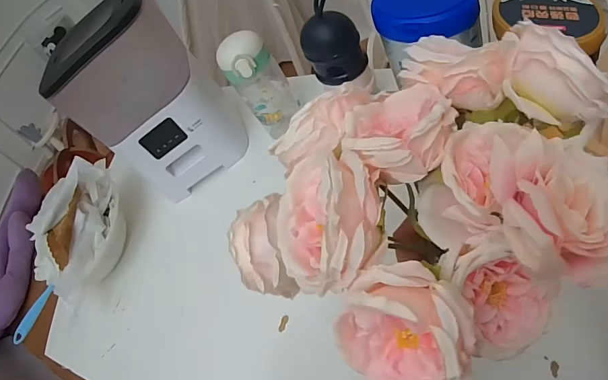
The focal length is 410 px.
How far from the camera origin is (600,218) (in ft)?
0.53

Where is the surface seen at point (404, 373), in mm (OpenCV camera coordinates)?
(51, 97, 198)

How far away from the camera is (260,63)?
0.54 metres

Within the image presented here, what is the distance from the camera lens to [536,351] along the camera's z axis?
1.136ft

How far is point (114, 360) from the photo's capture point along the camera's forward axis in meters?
0.60

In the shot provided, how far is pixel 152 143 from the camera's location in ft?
1.94

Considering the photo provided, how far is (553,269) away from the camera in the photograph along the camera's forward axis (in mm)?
154

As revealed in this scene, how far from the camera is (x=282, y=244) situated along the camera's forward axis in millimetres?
238

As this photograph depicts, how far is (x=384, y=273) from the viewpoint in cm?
18.9

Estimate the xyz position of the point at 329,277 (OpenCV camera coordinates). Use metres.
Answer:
(0.012, 0.042, 0.197)

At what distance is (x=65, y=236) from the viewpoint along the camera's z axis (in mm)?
588
